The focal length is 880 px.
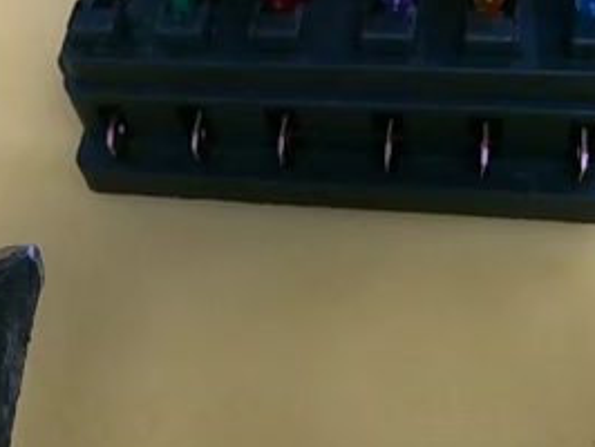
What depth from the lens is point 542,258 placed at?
0.488 feet

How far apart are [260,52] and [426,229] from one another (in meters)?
0.043

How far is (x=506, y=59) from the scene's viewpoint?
0.133 m

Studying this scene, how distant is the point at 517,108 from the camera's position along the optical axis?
135 mm

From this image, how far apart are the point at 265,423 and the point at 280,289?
2.4cm

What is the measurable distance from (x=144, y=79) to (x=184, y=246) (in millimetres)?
31

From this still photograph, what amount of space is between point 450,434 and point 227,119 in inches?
2.38

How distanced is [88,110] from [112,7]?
1.8cm

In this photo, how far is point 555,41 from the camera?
0.134 meters

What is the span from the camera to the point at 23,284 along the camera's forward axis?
0.098m

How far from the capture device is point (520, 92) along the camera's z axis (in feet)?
0.442

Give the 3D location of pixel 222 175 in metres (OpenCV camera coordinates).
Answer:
(-0.013, -0.008, 0.148)

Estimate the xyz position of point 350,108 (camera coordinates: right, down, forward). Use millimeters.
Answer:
(8, -18, 138)

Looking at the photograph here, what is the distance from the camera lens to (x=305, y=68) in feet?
0.443

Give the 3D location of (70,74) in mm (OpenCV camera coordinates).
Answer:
(-38, -25, 143)

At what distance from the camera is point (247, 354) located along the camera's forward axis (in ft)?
0.471

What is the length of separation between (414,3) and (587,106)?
0.100ft

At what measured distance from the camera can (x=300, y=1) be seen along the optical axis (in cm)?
13.9
